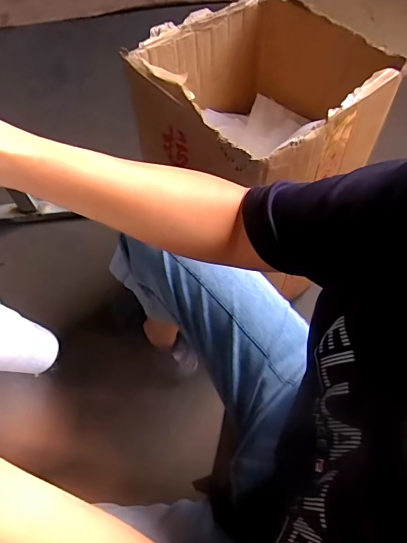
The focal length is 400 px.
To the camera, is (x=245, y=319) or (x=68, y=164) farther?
(x=245, y=319)

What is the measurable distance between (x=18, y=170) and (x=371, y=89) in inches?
17.51

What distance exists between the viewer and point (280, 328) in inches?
20.63

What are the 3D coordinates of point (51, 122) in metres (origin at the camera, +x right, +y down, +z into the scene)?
(-0.528, -0.519, 1.395)

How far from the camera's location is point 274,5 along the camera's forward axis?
0.659 metres

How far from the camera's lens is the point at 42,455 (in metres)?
0.790

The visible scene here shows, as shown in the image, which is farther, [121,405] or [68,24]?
[68,24]

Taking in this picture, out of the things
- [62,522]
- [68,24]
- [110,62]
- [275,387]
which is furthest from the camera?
[68,24]

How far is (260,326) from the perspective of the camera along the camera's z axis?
1.699 ft

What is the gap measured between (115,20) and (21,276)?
1.312 metres

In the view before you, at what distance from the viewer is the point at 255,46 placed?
0.711 meters

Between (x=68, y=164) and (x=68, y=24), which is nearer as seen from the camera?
(x=68, y=164)

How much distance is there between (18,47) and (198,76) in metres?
1.082

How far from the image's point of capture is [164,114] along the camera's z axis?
55.6cm

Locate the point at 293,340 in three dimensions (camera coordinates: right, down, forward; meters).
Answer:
(0.116, 0.089, 0.524)

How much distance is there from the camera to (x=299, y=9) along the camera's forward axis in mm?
621

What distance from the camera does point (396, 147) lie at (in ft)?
4.861

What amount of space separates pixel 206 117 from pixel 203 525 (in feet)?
2.125

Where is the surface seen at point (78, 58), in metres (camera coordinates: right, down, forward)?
(-0.467, -0.799, 1.507)

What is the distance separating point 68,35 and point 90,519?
183.6 centimetres

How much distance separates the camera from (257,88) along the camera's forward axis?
0.759 meters

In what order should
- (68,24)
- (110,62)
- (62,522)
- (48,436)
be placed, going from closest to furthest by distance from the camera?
(62,522)
(48,436)
(110,62)
(68,24)

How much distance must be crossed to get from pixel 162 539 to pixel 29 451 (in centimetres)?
48.7
